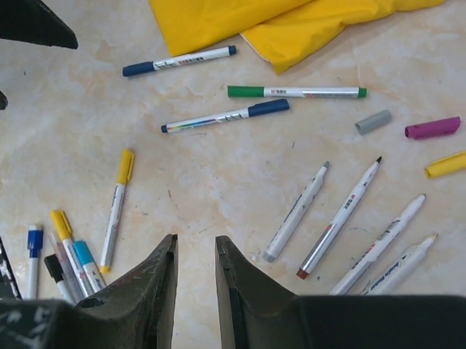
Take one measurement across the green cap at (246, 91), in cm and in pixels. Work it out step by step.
True size ≈ 3.8 cm
Edge pixels: (227, 91), (263, 91)
Size in the image = 263 − 227 = 36 px
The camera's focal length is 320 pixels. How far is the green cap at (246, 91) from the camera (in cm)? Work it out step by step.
Distance = focal length × true size / size in the image = 320 × 3.8 / 36 = 33.8 cm
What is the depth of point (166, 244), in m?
0.130
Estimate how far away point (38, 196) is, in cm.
40.3
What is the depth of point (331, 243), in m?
0.297
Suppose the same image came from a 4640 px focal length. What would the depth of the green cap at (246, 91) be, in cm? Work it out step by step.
Distance = focal length × true size / size in the image = 4640 × 3.8 / 36 = 489.8 cm
